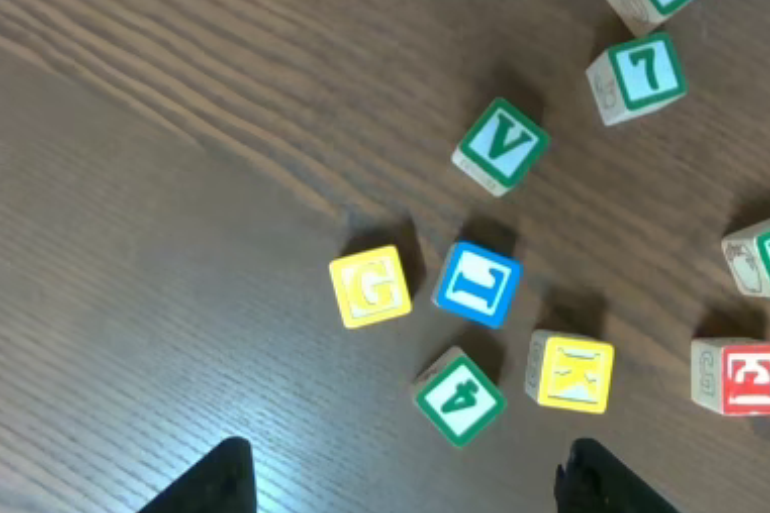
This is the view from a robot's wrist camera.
Query: check: width of the blue-faced cube at 482,273 < 1cm?
Result: no
Query: Now find how far the blue-faced cube at 482,273 is from the yellow cube at 368,283. In centimeters, please.
Result: 4.9
Query: Please work out how wide the yellow cube at 368,283 is. In centimeters, please.
Result: 2.9
